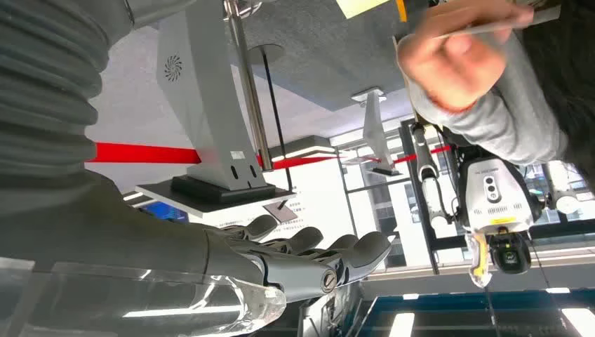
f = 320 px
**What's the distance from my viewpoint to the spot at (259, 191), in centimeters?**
126.8 centimeters

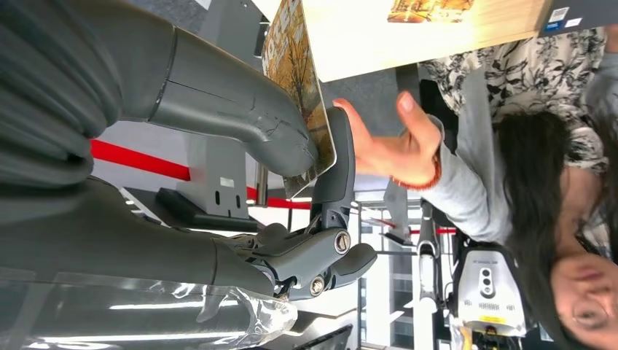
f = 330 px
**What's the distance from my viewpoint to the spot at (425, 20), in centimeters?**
49.9 centimeters

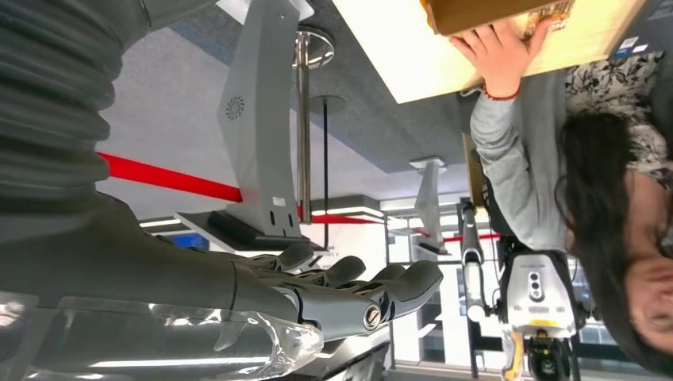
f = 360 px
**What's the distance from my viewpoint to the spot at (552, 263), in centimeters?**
197.9 centimeters

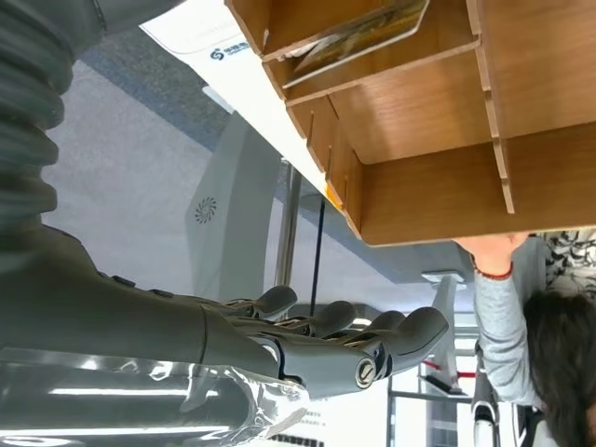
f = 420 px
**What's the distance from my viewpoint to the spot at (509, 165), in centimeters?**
23.7 centimeters

